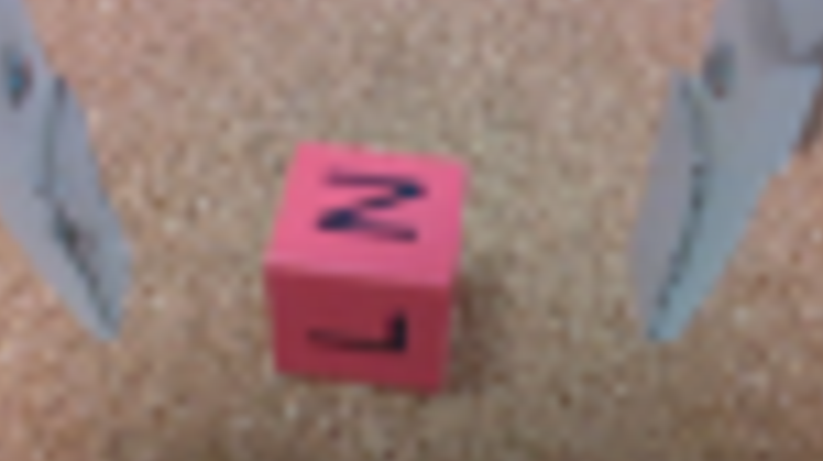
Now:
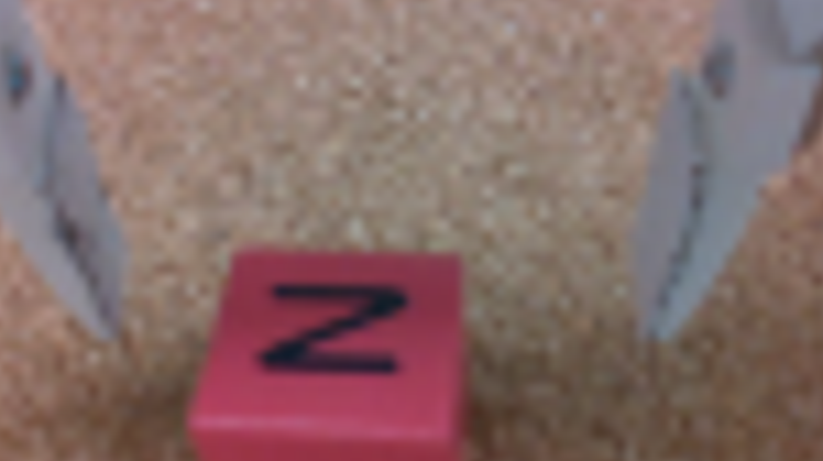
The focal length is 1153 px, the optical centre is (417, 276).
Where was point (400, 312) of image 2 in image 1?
[420, 198]
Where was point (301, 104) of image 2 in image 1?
[334, 43]
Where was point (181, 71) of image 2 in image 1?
[236, 7]
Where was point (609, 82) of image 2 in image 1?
[584, 48]
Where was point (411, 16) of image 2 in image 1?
out of view
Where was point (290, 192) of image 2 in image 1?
[324, 112]
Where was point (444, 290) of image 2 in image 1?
[451, 187]
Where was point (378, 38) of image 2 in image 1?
out of view
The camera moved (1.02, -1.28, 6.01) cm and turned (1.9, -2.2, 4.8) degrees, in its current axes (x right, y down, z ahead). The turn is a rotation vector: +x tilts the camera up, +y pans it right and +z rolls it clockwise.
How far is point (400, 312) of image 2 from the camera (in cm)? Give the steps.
In image 1: (420, 198)
Lens distortion: small
Corrected for the turn = (420, 198) rotated by (-1.9, 2.2, -4.8) degrees = (459, 234)
Parallax in y = 234 - 312 = -78 px
Pixels from centre = 234 - 276 = -42 px
Depth = (focal length * move down - pixels from centre * move ahead) / parallax = (1153 * (-1.28) - (-42) * 6.01) / (-78) = (-1475.84 - (-252.42)) / (-78) = -1223.42 / (-78) = 15.7 cm
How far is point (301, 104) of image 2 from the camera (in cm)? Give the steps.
In image 1: (334, 43)
Lens distortion: small
Corrected for the turn = (334, 43) rotated by (-1.9, 2.2, -4.8) degrees = (361, 89)
Parallax in x = 361 - 301 = 60 px
Pixels from centre = 361 - 417 = -56 px
Depth = (focal length * move right - pixels from centre * move ahead) / parallax = (1153 * 1.02 - (-56) * 6.01) / 60 = (1176.06 - (-336.56)) / 60 = 1512.62 / 60 = 25.2 cm
